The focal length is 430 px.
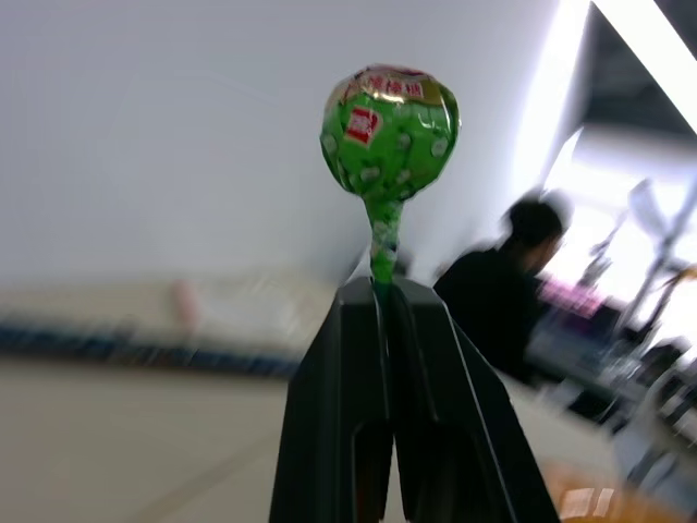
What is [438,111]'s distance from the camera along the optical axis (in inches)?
3.63

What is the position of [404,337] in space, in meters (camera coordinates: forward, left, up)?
(0.071, -0.009, -0.012)

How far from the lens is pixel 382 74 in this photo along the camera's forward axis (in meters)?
0.10

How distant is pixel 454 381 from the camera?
6.3 cm

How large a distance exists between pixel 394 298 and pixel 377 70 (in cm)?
5.3

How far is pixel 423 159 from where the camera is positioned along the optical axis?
9.1 centimetres

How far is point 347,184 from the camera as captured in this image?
9.5 cm

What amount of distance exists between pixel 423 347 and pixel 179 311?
635 mm

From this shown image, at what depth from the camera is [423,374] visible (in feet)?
0.21

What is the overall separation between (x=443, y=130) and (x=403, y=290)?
0.04 meters

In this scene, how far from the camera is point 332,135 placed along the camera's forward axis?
0.09m

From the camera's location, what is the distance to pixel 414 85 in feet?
0.31

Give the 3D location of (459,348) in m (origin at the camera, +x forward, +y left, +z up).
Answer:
(0.069, -0.018, -0.014)

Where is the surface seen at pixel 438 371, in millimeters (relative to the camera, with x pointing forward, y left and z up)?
(64, -13, -16)

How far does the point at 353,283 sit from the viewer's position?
8.7cm
